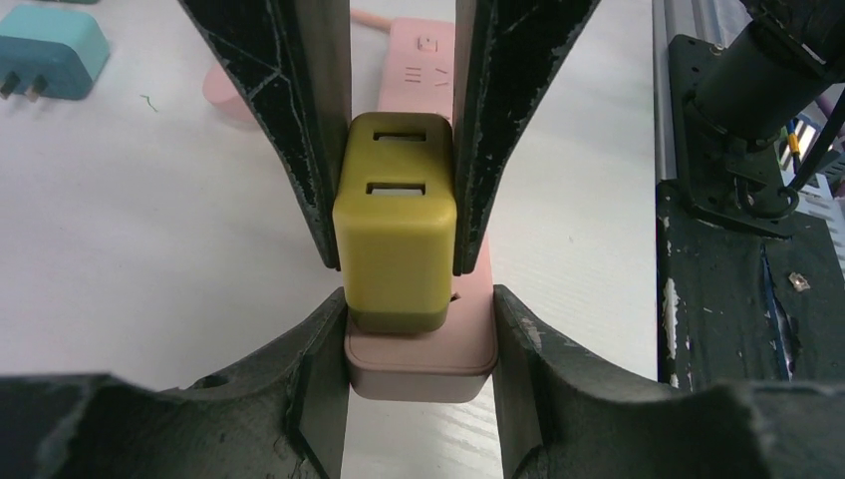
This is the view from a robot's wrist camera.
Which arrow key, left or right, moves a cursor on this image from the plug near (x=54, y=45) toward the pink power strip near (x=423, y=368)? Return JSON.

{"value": "right"}

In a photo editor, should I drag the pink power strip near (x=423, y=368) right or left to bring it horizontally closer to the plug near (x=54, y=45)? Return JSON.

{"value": "left"}

